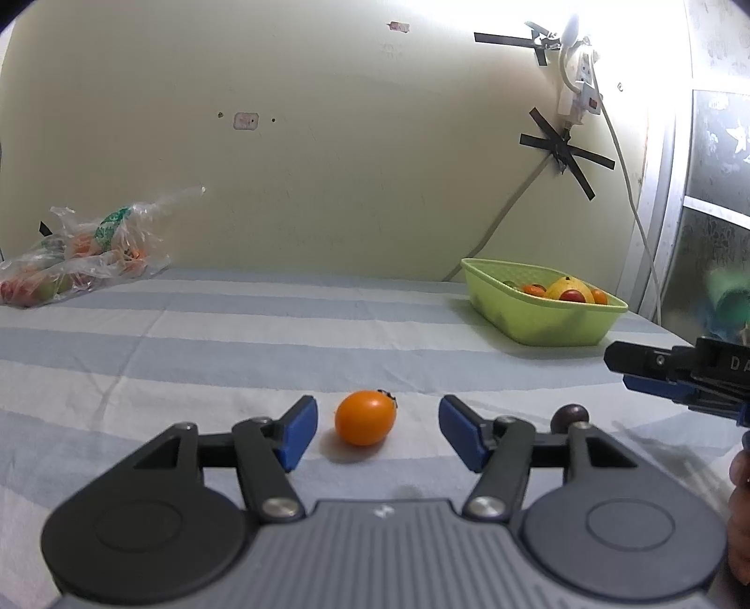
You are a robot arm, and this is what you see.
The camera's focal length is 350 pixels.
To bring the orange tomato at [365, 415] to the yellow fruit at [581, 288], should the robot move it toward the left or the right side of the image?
right
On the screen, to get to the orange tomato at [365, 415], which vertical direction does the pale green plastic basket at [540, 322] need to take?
down
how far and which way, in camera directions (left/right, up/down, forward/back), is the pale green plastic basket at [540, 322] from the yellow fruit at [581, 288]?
left by 2.7 inches, down by 1.5 inches, back by 1.1 inches
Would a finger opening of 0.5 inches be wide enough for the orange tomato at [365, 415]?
no
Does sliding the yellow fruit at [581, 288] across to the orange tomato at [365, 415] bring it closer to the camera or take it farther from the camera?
closer
